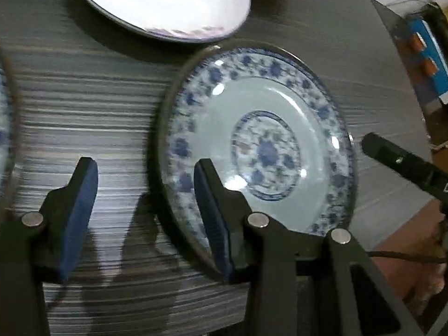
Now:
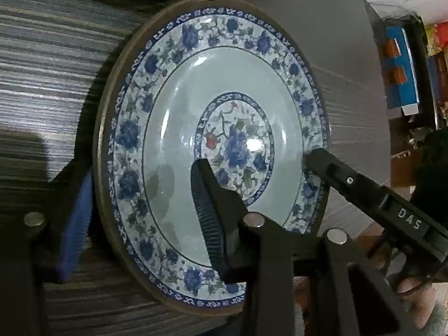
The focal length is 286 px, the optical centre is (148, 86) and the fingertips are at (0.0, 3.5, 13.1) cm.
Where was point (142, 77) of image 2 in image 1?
[185, 108]
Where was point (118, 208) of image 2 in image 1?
[179, 198]
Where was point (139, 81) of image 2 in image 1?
[182, 111]
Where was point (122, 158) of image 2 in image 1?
[178, 163]
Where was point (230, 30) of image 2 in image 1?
[245, 64]
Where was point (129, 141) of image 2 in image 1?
[182, 152]
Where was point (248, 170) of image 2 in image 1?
[279, 169]
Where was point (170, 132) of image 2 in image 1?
[211, 144]
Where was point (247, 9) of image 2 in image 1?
[256, 45]
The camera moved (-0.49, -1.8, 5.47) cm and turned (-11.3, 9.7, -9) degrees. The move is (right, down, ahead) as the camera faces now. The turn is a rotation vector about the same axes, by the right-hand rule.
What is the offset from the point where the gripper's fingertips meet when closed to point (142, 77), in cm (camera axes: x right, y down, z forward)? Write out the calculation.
Match in image 1: (185, 108)
Lens distortion: small
Without the rotation = (185, 108) rotated by (11.3, -9.7, 9) degrees = (137, 53)
Shift in y = 53 - 77 = -24 px
Pixels from centre = 53 - 86 = -33 px
Depth = (focal length * move down - pixels from centre * move ahead) / shift = (286 * (-1.8) - (-33) * 5.47) / (-24) = (-514.8 - (-180.51)) / (-24) = -334.29 / (-24) = 13.9 cm
Right of the camera = (x - centre x) * depth / focal length = (142 - 148) * 13.9 / 286 = -0.3 cm
Down from the camera = (y - centre y) * depth / focal length = (77 - 86) * 13.9 / 286 = -0.4 cm
From the fingertips = (right, down, depth) - fingertips = (-0.3, -0.4, 13.9) - (0.0, 3.5, 13.1) = (-0.3, -3.9, 0.8) cm
Between the fingers? no
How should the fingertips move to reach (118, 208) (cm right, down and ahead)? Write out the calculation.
Match in image 1: (179, 198)
Lens distortion: small
Without the rotation = (179, 198) rotated by (11.3, -9.7, 9) degrees = (117, 137)
Shift in y = 137 - 208 = -71 px
Pixels from centre = 137 - 86 = 51 px
Depth = (focal length * move down - pixels from centre * move ahead) / shift = (286 * (-1.8) - 51 * 5.47) / (-71) = (-514.8 - 278.97) / (-71) = -793.77 / (-71) = 11.2 cm
Right of the camera: about -1.3 cm
Down from the camera: about 5.1 cm
From the fingertips = (right, down, depth) - fingertips = (-1.3, 5.1, 11.2) - (0.0, 3.5, 13.1) = (-1.3, 1.6, -1.9) cm
Between the fingers? maybe
